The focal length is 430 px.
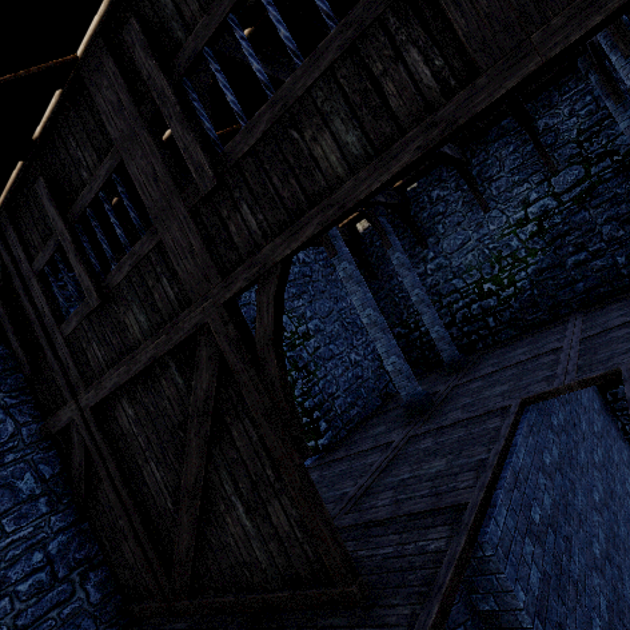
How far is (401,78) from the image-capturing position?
270 centimetres

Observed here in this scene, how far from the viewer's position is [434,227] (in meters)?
14.5

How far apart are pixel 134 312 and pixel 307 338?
778 cm

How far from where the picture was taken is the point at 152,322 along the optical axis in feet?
14.8

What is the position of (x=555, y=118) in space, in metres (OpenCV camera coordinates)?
(6.80, -5.55, 12.11)

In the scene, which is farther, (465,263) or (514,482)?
(465,263)

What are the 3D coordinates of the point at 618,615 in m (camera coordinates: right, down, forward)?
(4.22, 4.18, 5.86)

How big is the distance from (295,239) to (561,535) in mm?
5394

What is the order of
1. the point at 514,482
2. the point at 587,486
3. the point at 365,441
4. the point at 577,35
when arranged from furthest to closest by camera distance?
the point at 365,441 > the point at 587,486 > the point at 514,482 > the point at 577,35

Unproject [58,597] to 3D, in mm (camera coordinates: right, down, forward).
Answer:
(-3457, 3804, 5712)

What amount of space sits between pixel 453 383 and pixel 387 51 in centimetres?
948

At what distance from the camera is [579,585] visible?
5.34 m

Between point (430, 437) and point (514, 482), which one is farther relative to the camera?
point (430, 437)

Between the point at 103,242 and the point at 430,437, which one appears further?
the point at 430,437

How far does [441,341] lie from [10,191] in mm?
10519

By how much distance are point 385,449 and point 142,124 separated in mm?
6854

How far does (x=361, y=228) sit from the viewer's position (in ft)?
52.3

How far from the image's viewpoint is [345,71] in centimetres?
289

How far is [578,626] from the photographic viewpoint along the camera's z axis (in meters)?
4.79

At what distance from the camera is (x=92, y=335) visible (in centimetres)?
521

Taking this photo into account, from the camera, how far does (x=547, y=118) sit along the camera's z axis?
12.2m

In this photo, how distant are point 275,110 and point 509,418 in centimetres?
562

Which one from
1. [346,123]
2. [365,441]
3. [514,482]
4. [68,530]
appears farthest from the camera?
[365,441]
